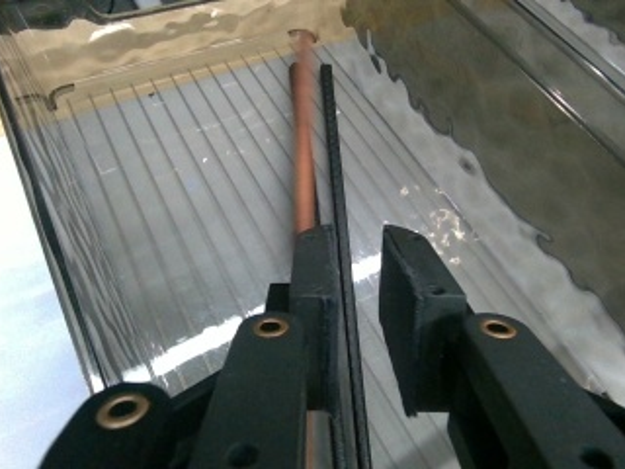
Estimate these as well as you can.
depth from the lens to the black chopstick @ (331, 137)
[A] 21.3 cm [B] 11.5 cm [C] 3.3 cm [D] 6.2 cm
A
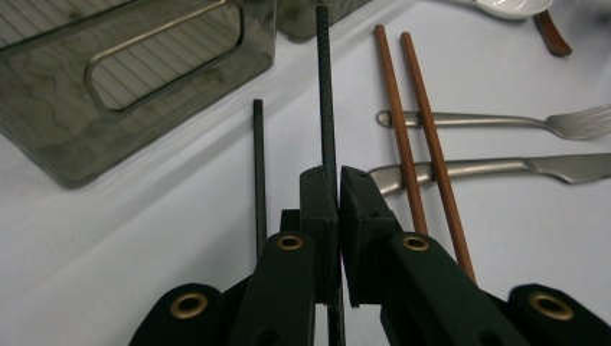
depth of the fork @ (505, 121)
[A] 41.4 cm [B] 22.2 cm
B
